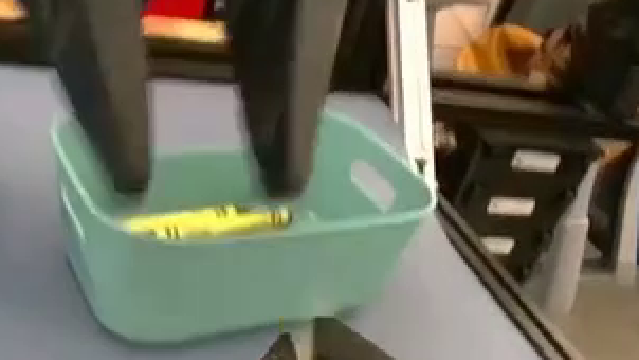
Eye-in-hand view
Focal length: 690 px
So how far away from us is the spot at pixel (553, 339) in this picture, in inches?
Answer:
It's about 13.5 inches away.
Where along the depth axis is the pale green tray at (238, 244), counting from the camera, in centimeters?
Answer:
Depth: 24.0 centimeters.
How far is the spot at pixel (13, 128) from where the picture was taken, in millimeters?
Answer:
The depth is 375 millimeters.
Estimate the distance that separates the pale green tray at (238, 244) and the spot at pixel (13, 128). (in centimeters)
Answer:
The distance is about 20.5 centimeters.
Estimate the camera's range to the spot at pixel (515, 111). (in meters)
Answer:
0.580 meters.
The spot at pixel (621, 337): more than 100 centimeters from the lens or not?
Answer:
Yes.
